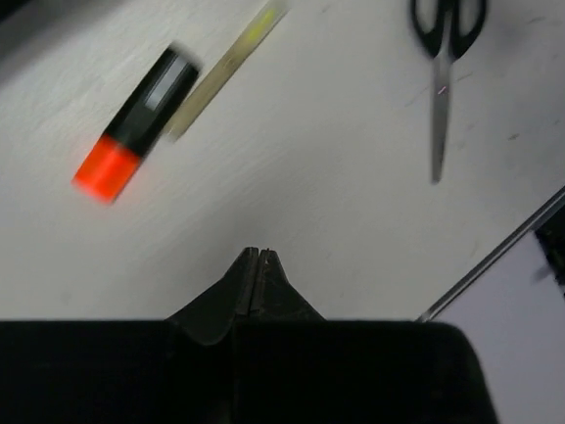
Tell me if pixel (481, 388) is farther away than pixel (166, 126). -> No.
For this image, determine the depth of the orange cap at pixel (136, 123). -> 231 mm.
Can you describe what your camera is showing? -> Your dark gripper is at the bottom of a slightly blurry view of a pale surface, with a black and orange marker-like object and a thin yellowish stick at the upper left and dark-handled scissors at the upper right.
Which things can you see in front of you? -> I can see a black and orange marker-like object, a thin yellowish stick, a pair of scissors, a pale surface and my dark gripper.
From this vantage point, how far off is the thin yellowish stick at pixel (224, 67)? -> 247 mm.
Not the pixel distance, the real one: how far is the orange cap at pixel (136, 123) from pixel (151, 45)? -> 52 mm.
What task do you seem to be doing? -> Possibly picking up or sorting stationery.
